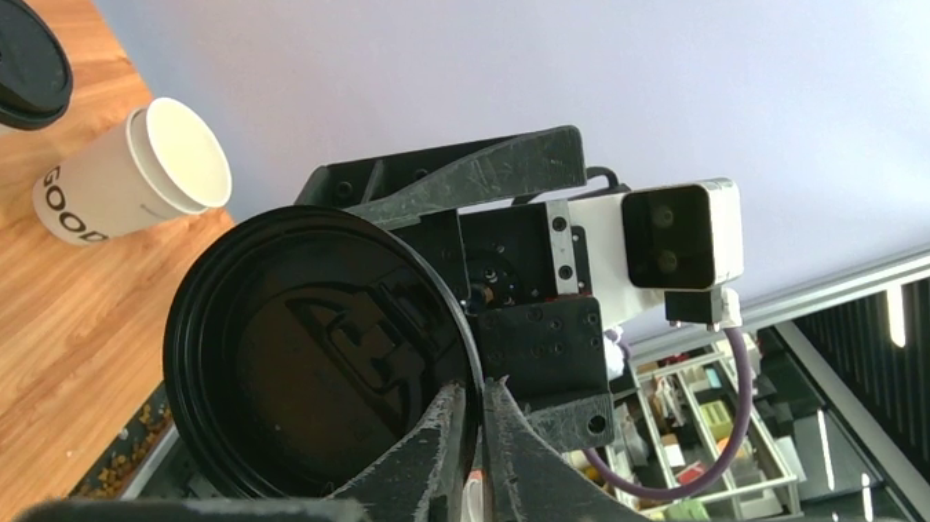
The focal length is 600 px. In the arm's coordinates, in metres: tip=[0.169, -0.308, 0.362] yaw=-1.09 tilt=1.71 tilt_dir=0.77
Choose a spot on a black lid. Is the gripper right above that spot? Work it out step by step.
Black lid: at (320, 338)
Where the gripper would land: (243, 470)
Gap right in the image ≈ -0.020 m (measured parallel to the ground, though from here the point appears right of the landing spot)
Gap up in the image ≈ 0.020 m
Image right, in the arm's axes = (cos(yaw), sin(yaw)) = (cos(-1.09), sin(-1.09)) = (0.462, -0.887)
Image up, in the arm's axes = (-sin(yaw), cos(yaw)) = (0.887, 0.462)
Move = gap right × image right + gap up × image up = -0.020 × (0.462, -0.887) + 0.020 × (0.887, 0.462) = (0.009, 0.027) m
New position = tip + move = (0.169, -0.308) + (0.009, 0.027) = (0.178, -0.281) m
Length of the move = √(0.009² + 0.027²) = 0.028 m
Lined up (within 0.02 m)? 0.028 ≥ 0.02, so no
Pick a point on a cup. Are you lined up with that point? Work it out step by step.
Cup: at (145, 176)
Where the gripper would land: (243, 470)
Gap right in the image ≈ -0.054 m
Gap up in the image ≈ 0.300 m
Image right, in the arm's axes = (cos(yaw), sin(yaw)) = (cos(-1.09), sin(-1.09)) = (0.462, -0.887)
Image up, in the arm's axes = (-sin(yaw), cos(yaw)) = (0.887, 0.462)
Move = gap right × image right + gap up × image up = -0.054 × (0.462, -0.887) + 0.300 × (0.887, 0.462) = (0.241, 0.186) m
New position = tip + move = (0.169, -0.308) + (0.241, 0.186) = (0.410, -0.122) m
Length of the move = √(0.241² + 0.186²) = 0.304 m
Lined up (within 0.02 m)? 0.304 ≥ 0.02, so no
